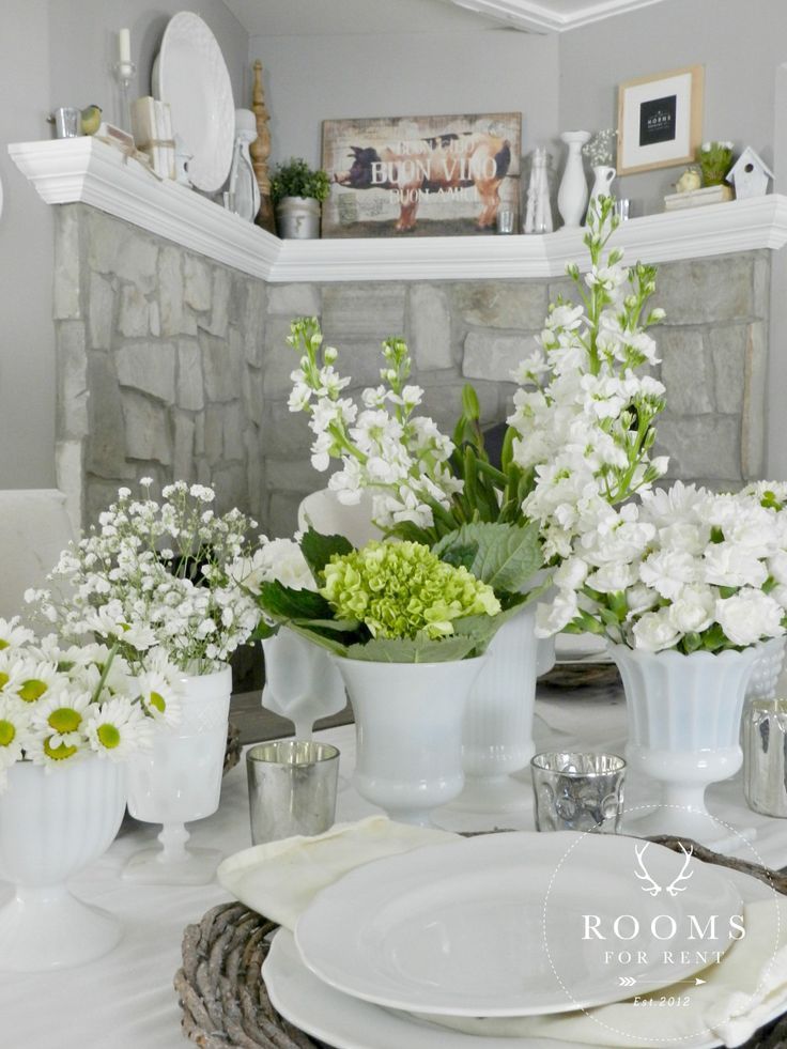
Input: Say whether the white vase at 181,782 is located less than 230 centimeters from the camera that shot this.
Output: yes
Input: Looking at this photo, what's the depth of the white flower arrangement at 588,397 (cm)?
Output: ~125.9 centimeters
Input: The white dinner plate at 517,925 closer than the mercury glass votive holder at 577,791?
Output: yes
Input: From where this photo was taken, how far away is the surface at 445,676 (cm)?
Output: ~122.6 centimeters
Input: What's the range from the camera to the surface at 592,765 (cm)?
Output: ~122.3 centimeters
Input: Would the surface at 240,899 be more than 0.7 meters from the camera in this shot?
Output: yes
